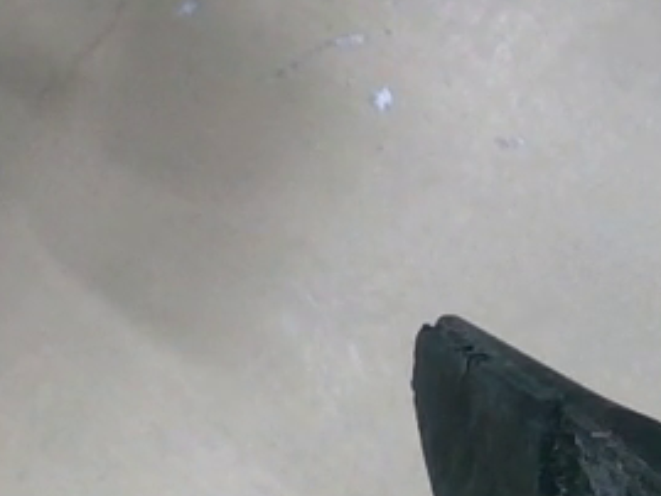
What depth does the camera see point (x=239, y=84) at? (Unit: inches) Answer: Approximately 12.3 inches.
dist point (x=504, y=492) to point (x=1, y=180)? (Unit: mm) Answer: Estimated: 240 millimeters.
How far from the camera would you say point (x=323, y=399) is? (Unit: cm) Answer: Close to 27.6 centimeters.
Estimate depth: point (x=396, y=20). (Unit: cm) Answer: It's about 30.5 centimeters away.
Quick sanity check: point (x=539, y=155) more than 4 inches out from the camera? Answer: yes
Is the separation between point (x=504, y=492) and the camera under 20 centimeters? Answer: yes
